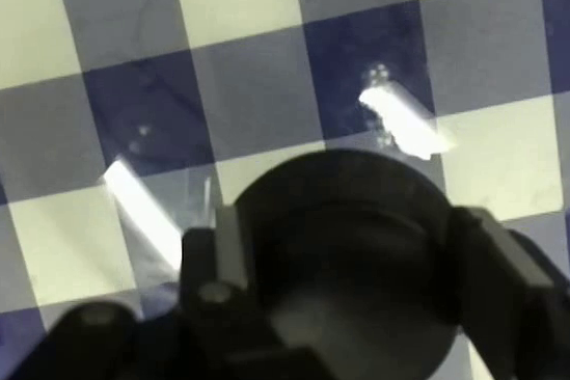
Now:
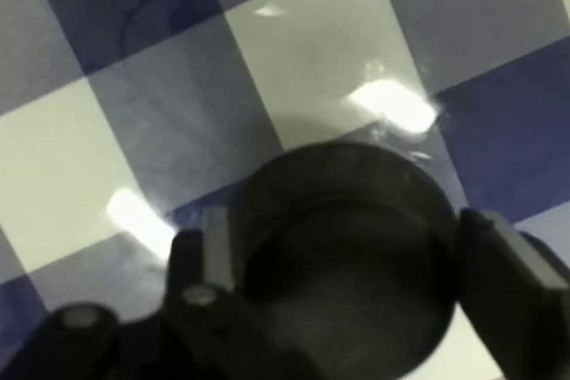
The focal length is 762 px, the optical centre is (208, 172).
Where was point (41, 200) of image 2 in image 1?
[58, 259]
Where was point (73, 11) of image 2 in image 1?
[110, 139]
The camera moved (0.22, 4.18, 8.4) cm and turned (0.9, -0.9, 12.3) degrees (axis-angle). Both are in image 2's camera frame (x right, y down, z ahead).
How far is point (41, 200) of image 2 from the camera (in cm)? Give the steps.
In image 1: (58, 259)
Lens distortion: small
Without the rotation = (58, 259) rotated by (-0.9, 0.9, -12.3) degrees = (93, 299)
Disparity in y = 299 − 200 = 99 px
Pixels from centre = 299 − 172 = 127 px
Depth = (focal length × move down − pixels from centre × move ahead) ÷ disparity = (762 × 4.18 − 127 × 8.4) ÷ 99 = (3185.16 − 1066.8) ÷ 99 = 2118.36 ÷ 99 = 21.4 cm
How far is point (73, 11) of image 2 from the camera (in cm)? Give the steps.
In image 1: (110, 139)
Lens distortion: small
Without the rotation = (110, 139) rotated by (-0.9, 0.9, -12.3) degrees = (119, 171)
Disparity in y = 171 − 11 = 160 px
Pixels from centre = 171 − 172 = -1 px
Depth = (focal length × move down − pixels from centre × move ahead) ÷ disparity = (762 × 4.18 − (-1) × 8.4) ÷ 160 = (3185.16 − (-8.4)) ÷ 160 = 3193.56 ÷ 160 = 20.0 cm
